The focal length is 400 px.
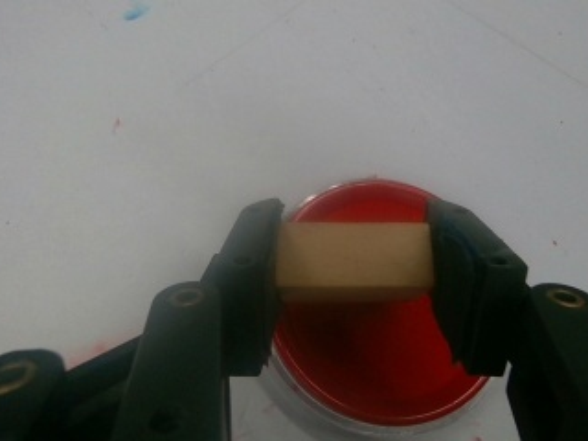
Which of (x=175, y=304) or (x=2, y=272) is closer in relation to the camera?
(x=175, y=304)

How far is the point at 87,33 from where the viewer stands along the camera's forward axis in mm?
176

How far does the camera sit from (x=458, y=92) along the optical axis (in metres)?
0.174

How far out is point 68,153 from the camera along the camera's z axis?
152mm

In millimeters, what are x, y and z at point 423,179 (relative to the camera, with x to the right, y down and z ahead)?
(51, -16, 155)

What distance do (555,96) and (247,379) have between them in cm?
18.1

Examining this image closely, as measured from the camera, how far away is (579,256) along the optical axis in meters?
0.145

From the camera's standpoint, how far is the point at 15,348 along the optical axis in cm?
12.4

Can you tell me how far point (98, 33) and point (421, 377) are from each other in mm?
185

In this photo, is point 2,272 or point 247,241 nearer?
point 247,241

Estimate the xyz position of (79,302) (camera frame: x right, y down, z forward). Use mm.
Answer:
(-67, 26, 131)

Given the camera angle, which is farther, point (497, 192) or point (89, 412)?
point (497, 192)

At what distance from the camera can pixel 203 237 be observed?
141mm

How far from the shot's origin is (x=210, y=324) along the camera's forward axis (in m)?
0.065

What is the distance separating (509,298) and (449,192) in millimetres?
91

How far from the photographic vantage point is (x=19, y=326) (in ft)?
0.416

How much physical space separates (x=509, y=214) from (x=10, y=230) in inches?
7.07

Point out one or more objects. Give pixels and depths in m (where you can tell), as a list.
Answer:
- clear shallow dish (373, 366)
- small tan wooden block (355, 263): 0.087 m
